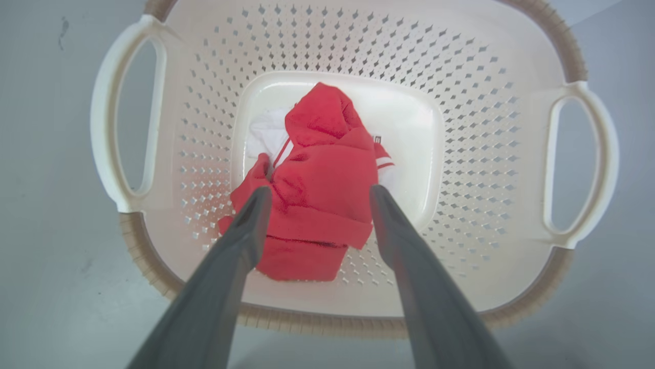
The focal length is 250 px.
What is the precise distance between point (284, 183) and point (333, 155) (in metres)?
0.053

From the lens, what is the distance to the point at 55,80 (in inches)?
12.41

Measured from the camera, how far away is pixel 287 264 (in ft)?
0.684

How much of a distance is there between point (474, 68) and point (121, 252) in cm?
46.7

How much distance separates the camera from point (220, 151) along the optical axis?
251 millimetres

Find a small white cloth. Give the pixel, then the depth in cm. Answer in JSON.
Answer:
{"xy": [263, 135], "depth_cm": 30.9}

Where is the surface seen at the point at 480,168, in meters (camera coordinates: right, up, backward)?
(0.169, 0.011, -0.270)

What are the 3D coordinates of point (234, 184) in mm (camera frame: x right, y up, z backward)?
(-101, -6, -278)

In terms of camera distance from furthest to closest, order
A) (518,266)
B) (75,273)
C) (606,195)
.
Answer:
(75,273) → (518,266) → (606,195)

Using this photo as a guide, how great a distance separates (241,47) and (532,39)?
237mm

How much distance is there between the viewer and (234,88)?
250 millimetres

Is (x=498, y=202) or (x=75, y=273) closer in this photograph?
(x=498, y=202)

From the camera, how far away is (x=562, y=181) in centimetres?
33.1

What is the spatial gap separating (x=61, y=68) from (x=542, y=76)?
54.5cm

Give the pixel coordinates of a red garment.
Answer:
[322,190]

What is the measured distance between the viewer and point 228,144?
26.8 centimetres

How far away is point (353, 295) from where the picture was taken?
201 millimetres

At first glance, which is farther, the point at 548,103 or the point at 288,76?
the point at 288,76

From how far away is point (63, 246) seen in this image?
32.2cm
